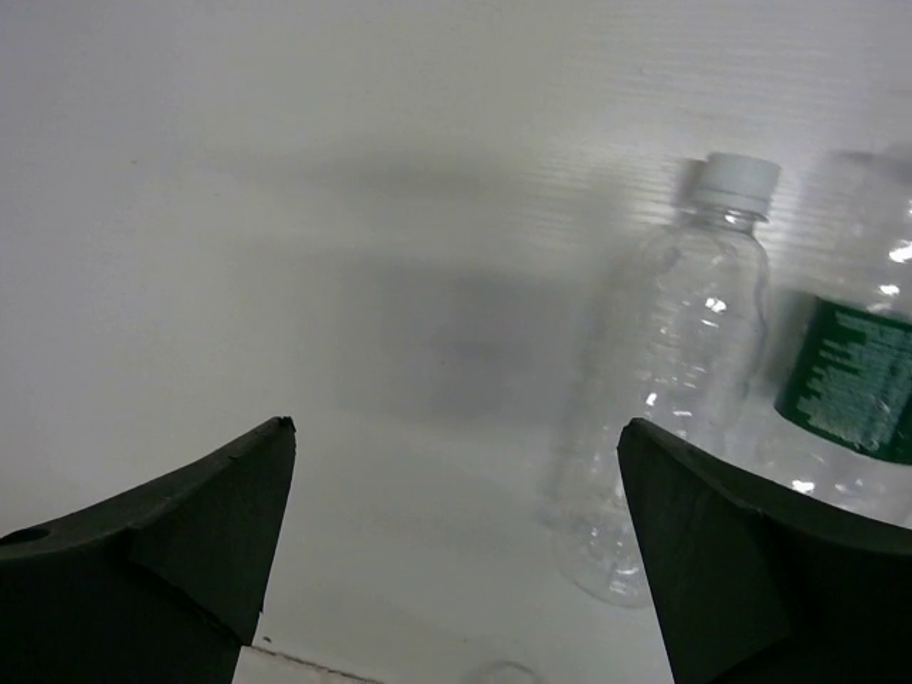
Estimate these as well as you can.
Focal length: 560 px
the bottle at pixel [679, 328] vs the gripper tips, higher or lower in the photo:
higher
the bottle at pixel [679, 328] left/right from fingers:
right 11 cm
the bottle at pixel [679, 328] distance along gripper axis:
11 cm
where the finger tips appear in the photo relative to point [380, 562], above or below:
above
